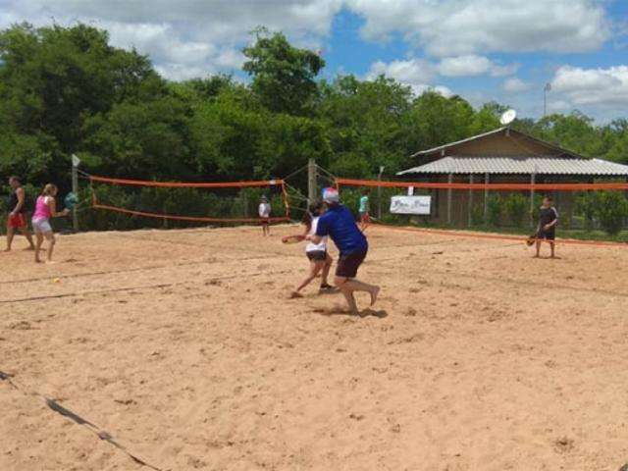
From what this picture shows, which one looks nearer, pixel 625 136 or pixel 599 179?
pixel 599 179

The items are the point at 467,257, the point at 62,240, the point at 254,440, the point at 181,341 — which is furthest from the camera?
the point at 62,240

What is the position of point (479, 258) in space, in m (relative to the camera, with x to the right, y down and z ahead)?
(3.09, 0.43, 13.12)

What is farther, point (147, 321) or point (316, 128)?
point (316, 128)

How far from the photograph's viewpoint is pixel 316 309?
775 centimetres

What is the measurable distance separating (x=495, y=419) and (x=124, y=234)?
1736 cm

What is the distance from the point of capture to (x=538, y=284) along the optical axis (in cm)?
986

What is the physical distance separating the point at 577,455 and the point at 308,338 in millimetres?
2959

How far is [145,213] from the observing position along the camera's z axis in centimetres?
2316

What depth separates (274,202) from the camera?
26328mm

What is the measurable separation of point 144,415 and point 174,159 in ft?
72.7

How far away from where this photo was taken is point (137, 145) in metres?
24.0

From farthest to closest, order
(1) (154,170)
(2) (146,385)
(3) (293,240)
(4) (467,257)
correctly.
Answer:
(1) (154,170) → (4) (467,257) → (3) (293,240) → (2) (146,385)

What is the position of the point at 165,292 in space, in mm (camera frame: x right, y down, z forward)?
(-1854, 716, 8773)

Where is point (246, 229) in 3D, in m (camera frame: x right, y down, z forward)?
(-2.19, -0.21, 22.91)

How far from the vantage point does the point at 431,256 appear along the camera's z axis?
13484 mm

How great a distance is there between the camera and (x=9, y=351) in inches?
234

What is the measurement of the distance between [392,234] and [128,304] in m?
13.4

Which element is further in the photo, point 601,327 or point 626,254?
point 626,254

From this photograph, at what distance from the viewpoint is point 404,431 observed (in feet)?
14.3

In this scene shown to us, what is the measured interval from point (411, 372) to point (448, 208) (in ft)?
67.1

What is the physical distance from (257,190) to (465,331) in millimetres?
20121

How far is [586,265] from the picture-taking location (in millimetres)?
12430
